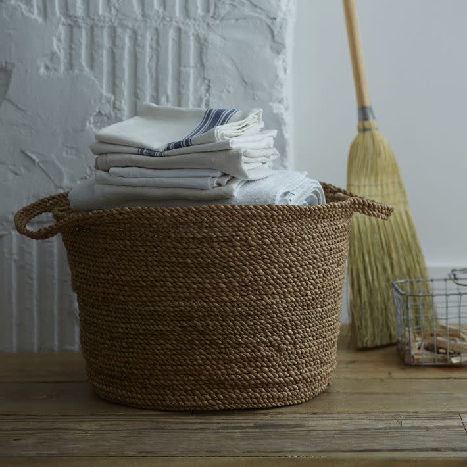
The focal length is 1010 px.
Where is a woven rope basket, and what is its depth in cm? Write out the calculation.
Location: (206, 299)
Edge pixels: (77, 296), (341, 302)
Span in pixels = √((341 - 77)² + (302 - 296)²) = 264 px
Real span ≈ 40.1 cm
Depth = focal length · real span / span in pixels = 1010 · 40.1 / 264 = 153.4 cm
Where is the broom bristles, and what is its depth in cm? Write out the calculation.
Location: (379, 241)
Edge pixels: (373, 120), (379, 345)
Span in pixels = √((379 - 373)² + (345 - 120)²) = 225 px
Real span ≈ 42.9 cm
Depth = focal length · real span / span in pixels = 1010 · 42.9 / 225 = 192.6 cm
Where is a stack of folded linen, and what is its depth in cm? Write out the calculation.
Location: (179, 158)
Edge pixels: (71, 192), (272, 145)
Span in pixels = √((272 - 71)² + (192 - 145)²) = 206 px
Real span ≈ 31.8 cm
Depth = focal length · real span / span in pixels = 1010 · 31.8 / 206 = 155.9 cm
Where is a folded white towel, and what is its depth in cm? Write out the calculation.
Location: (215, 196)
Edge pixels: (71, 198), (321, 190)
Span in pixels = √((321 - 71)² + (198 - 190)²) = 250 px
Real span ≈ 38.8 cm
Depth = focal length · real span / span in pixels = 1010 · 38.8 / 250 = 156.8 cm
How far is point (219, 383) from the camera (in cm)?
154.2
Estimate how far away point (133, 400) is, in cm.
158.0
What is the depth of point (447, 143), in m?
2.14
